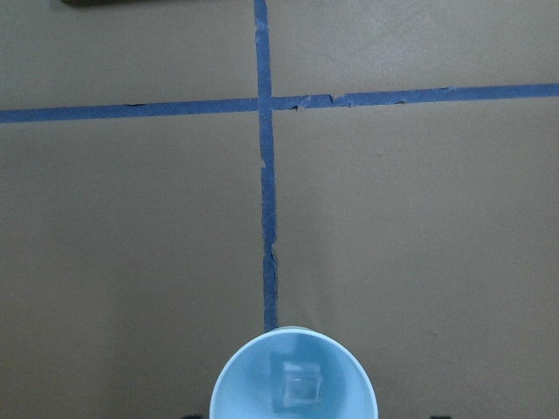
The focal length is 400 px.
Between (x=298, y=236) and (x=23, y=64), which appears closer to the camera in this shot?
(x=298, y=236)

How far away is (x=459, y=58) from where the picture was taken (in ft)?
0.959

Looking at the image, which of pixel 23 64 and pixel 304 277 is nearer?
pixel 304 277

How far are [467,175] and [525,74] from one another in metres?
0.087

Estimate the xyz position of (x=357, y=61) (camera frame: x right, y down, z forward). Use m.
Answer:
(0.056, -0.107, 0.295)

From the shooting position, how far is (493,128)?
0.933 ft

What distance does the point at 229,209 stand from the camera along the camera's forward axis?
0.927ft

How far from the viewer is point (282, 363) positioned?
26.1 centimetres

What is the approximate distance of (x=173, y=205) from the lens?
0.933 ft

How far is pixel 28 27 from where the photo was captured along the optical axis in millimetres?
307

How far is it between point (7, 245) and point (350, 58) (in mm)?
280

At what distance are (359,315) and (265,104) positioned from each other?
0.530ft

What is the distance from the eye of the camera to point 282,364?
0.261 meters

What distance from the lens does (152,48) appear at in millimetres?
301

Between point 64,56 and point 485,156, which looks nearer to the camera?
point 485,156

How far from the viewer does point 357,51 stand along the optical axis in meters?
0.296

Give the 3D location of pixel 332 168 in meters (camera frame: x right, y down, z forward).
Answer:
(0.036, -0.028, 0.284)

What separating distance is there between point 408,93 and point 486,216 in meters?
0.102

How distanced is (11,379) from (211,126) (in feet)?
0.722

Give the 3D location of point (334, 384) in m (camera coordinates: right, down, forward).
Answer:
(0.033, 0.106, 0.244)

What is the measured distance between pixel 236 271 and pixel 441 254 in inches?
5.51
